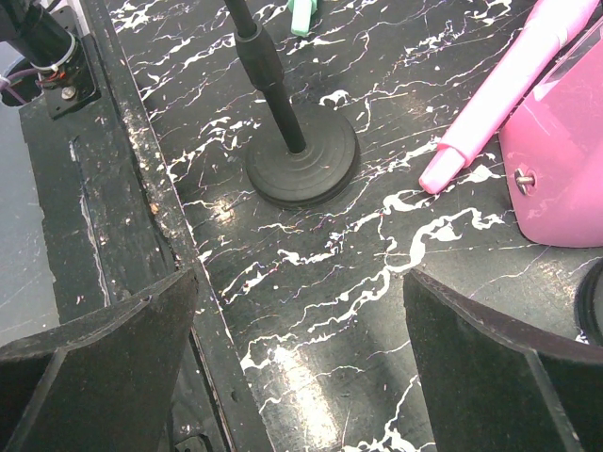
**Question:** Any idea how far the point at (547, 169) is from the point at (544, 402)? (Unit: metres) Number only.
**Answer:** 0.234

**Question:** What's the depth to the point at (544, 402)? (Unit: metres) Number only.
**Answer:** 0.062

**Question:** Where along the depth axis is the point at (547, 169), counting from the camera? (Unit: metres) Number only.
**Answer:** 0.247

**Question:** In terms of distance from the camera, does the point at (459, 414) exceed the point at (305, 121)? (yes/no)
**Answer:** No.

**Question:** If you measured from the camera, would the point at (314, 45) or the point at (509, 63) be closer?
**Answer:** point at (509, 63)

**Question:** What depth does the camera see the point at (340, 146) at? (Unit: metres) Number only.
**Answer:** 0.335

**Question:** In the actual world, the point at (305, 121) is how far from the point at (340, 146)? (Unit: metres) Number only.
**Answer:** 0.046

